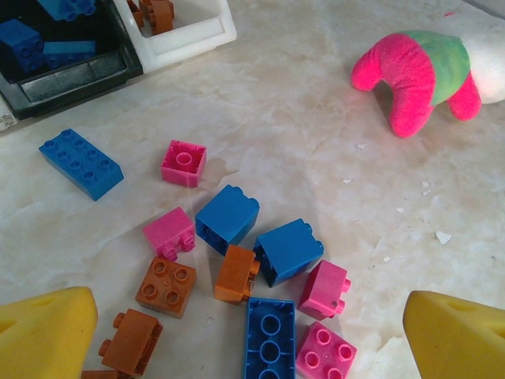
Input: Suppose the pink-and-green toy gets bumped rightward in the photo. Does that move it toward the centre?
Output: no
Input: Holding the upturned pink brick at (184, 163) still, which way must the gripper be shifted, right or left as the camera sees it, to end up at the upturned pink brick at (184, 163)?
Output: left
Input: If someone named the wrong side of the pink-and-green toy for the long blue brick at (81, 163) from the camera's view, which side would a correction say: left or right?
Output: left
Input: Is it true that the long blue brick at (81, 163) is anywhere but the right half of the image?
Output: yes
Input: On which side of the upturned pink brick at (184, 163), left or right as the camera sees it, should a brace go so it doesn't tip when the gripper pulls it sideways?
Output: right
